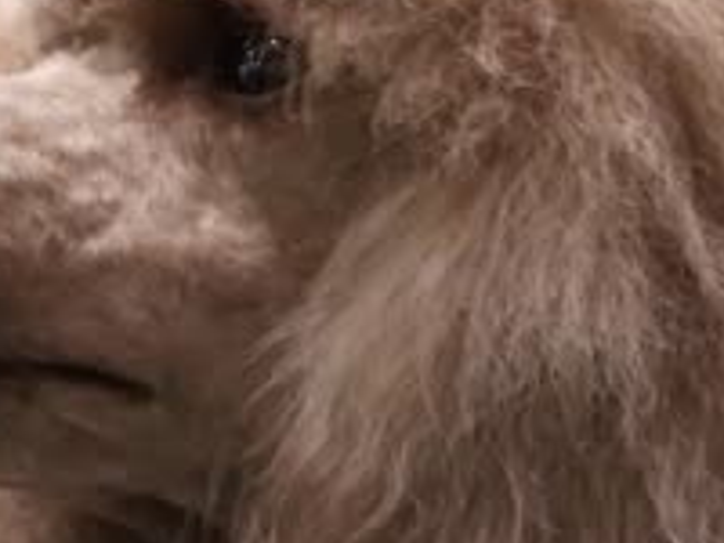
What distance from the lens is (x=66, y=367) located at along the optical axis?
2.47 ft

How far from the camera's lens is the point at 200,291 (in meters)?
0.76

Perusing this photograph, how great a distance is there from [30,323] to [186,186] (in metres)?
0.05

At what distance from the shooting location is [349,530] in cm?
74

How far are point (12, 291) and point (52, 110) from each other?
52 mm

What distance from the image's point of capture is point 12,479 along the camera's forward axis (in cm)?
76

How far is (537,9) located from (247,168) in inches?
3.2

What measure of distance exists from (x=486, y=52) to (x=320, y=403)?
0.09m

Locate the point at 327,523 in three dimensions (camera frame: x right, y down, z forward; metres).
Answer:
(-0.01, 0.06, 0.74)

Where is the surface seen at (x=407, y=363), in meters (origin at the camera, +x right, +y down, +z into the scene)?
(0.01, 0.02, 0.73)

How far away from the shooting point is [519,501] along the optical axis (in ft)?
2.37

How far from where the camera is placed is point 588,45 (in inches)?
28.9

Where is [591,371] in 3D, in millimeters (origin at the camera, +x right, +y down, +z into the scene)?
(49, 21, 716)

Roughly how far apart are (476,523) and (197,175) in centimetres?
11

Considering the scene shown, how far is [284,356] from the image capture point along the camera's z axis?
0.76m

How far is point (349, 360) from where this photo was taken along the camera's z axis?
0.74 metres

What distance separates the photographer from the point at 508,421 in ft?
2.38

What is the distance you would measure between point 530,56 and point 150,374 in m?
0.11
